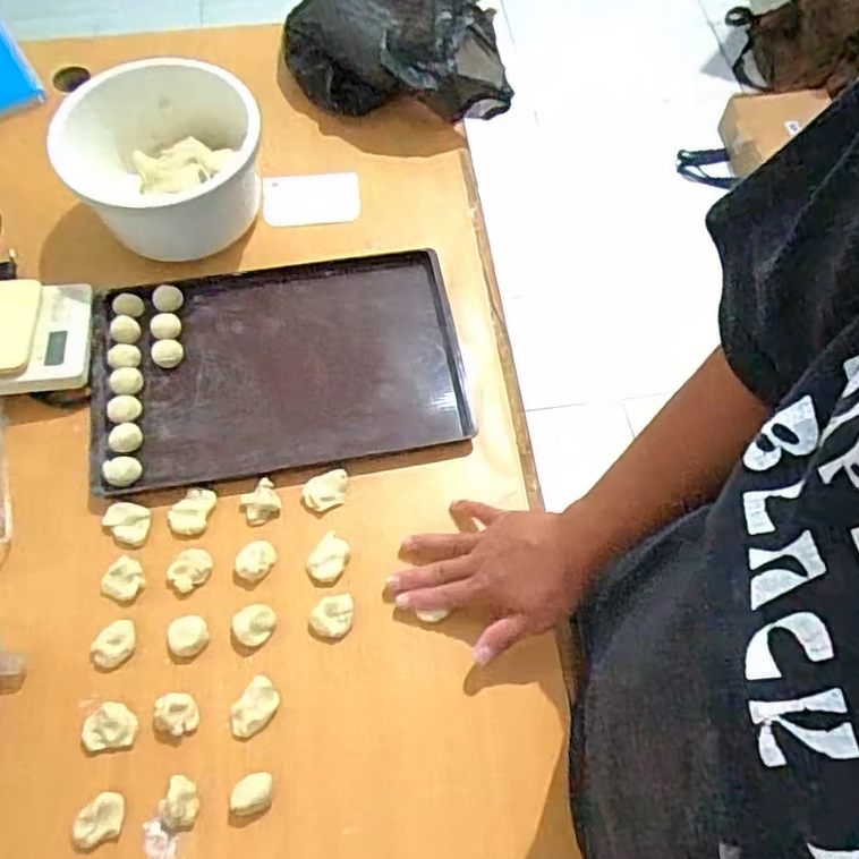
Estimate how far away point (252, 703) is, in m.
0.591
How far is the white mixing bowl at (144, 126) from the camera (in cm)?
77.0
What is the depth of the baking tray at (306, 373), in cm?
74.0
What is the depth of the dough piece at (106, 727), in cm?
59.1
